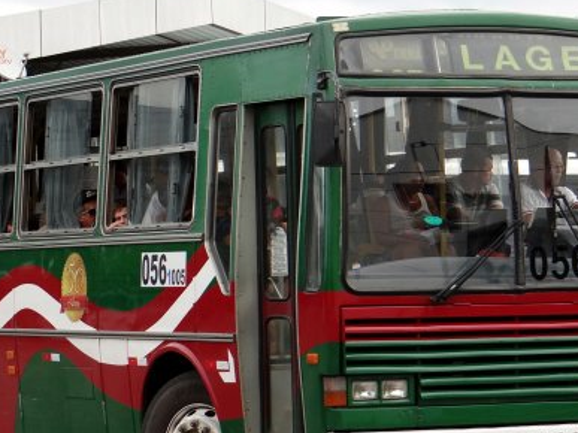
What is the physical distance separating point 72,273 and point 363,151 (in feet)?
11.0

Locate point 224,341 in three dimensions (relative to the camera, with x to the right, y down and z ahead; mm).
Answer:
(-391, 759, 11969)

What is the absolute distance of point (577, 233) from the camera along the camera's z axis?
456 inches

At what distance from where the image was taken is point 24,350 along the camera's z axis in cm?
1464

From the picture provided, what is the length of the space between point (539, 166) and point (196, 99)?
91.0 inches

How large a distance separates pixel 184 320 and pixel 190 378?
1.24 feet

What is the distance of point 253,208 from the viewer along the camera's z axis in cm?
1190

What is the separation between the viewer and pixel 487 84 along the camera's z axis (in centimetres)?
1155

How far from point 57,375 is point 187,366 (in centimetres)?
185

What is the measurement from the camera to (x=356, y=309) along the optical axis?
11.1 metres

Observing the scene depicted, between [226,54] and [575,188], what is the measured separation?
2.32 meters

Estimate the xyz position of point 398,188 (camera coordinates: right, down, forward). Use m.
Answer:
(0.62, -0.16, 11.26)

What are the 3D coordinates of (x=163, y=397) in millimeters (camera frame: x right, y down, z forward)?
(-808, 1169, 12645)

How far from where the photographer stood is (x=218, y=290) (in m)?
12.0

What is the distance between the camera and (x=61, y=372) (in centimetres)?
1409

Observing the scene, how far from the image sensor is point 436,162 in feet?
37.1

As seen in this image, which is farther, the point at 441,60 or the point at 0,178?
the point at 0,178

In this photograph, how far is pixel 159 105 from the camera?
12984mm

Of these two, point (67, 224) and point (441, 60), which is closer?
point (441, 60)

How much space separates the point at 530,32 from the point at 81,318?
154 inches

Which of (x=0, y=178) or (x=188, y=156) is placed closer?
(x=188, y=156)
